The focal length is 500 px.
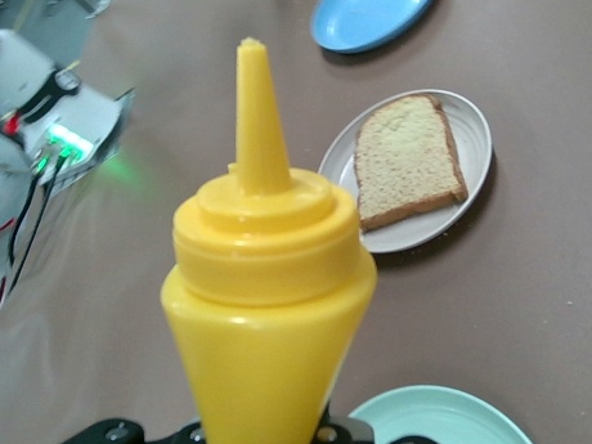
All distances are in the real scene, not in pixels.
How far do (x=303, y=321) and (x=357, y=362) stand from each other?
38.7 cm

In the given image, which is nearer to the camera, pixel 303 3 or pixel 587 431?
pixel 587 431

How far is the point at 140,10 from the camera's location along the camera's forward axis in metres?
1.303

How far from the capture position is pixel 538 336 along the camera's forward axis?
374 millimetres

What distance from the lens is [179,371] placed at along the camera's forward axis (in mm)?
583

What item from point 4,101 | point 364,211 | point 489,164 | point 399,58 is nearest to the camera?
point 489,164

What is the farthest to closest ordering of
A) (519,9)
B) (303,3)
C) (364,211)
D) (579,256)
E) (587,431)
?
(303,3) → (519,9) → (364,211) → (579,256) → (587,431)

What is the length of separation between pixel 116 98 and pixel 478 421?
990 millimetres

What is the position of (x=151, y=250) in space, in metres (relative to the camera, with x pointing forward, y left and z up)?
(0.735, 0.207, -0.041)

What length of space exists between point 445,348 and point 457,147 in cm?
20.5

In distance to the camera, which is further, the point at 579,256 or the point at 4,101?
the point at 4,101

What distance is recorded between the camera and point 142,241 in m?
0.760

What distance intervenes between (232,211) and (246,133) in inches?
0.58

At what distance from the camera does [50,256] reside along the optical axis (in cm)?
90.0

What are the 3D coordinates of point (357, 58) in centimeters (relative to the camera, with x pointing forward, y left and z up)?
(68.0, -8.5, 22.5)

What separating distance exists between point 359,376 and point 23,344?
1.982 feet

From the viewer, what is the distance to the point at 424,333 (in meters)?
0.430

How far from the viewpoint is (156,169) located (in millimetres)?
846

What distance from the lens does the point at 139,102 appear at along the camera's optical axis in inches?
40.03

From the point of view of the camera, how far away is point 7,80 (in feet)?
2.927

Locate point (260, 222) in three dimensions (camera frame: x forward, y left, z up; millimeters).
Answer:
(88, 6, 0)

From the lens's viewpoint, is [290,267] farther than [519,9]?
No

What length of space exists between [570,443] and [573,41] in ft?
1.264
